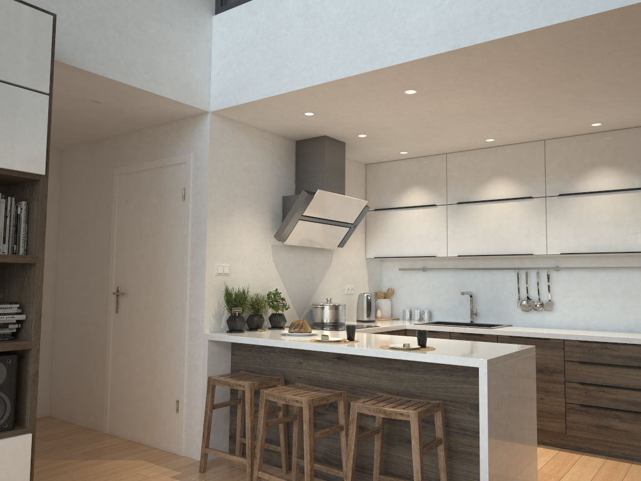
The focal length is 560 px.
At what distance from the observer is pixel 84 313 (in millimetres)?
4702

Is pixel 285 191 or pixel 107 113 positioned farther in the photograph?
pixel 285 191

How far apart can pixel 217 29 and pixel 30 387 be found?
2.65 m

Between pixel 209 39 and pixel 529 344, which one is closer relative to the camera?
pixel 209 39

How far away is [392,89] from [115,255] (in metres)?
2.58

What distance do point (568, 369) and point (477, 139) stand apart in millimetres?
1925

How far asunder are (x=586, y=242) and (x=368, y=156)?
204 centimetres

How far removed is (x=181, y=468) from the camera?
3576 mm

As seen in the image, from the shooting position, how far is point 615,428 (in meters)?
3.89

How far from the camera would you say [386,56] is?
3.08 m

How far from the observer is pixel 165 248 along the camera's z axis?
4.12m

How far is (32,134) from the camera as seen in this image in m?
2.57

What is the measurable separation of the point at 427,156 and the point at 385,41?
2216 millimetres

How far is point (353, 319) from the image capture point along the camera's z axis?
531 centimetres

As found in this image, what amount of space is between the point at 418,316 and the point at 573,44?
312 cm

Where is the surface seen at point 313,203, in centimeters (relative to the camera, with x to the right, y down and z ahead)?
(-6, -29, 431)

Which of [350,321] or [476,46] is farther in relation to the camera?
[350,321]

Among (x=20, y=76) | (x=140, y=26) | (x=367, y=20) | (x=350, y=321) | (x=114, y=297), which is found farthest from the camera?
(x=350, y=321)

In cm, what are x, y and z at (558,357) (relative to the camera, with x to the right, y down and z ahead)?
(178, 87, 414)

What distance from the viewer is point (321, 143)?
4.53 metres

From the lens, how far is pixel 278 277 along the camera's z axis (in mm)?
4455

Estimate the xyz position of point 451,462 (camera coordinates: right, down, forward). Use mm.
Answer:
(689, 1171, 2930)

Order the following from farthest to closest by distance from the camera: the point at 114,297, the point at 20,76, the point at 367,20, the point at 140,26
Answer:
the point at 114,297
the point at 140,26
the point at 367,20
the point at 20,76
